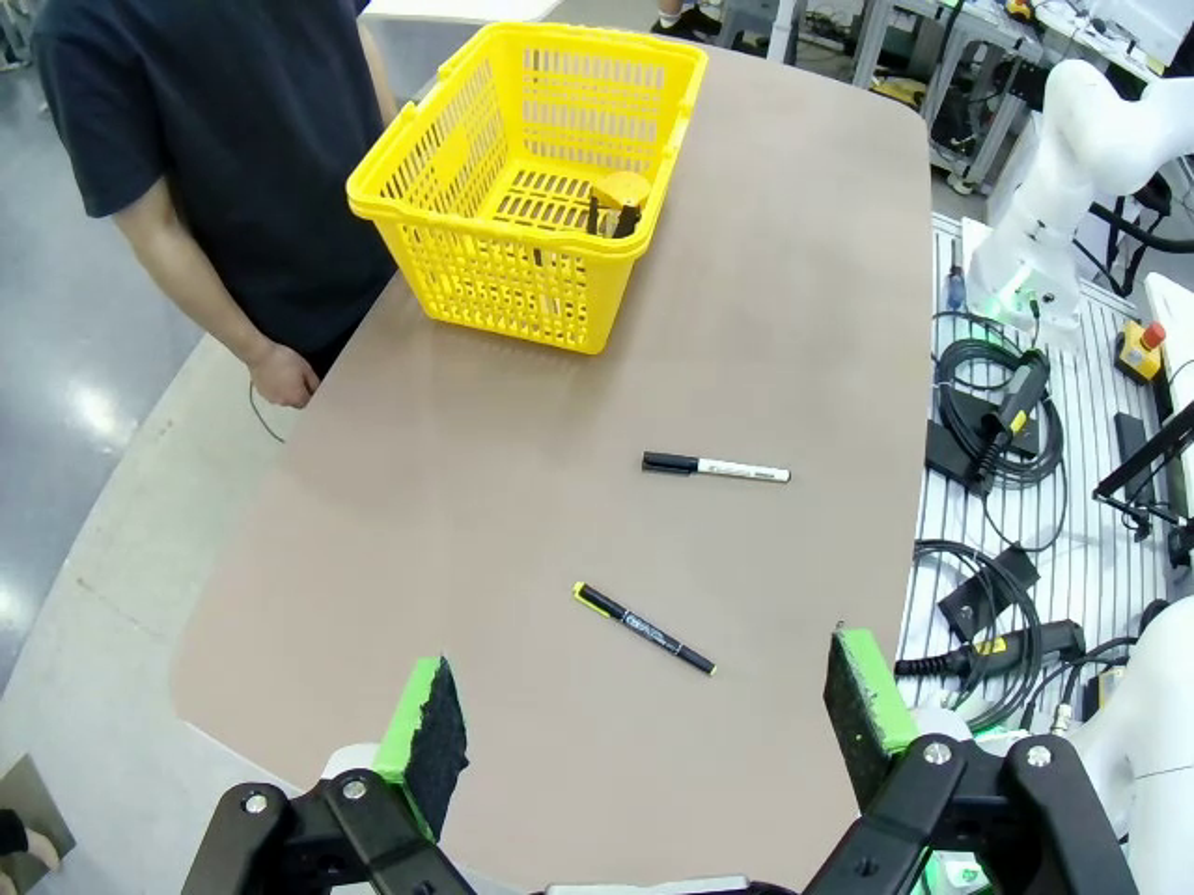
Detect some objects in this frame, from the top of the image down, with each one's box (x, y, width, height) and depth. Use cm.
- yellow plastic basket: [347, 24, 360, 330]; 73.5 cm
- black white marker: [642, 451, 149, 32]; 60.6 cm
- black yellow highlighter: [573, 582, 143, 93]; 54.9 cm

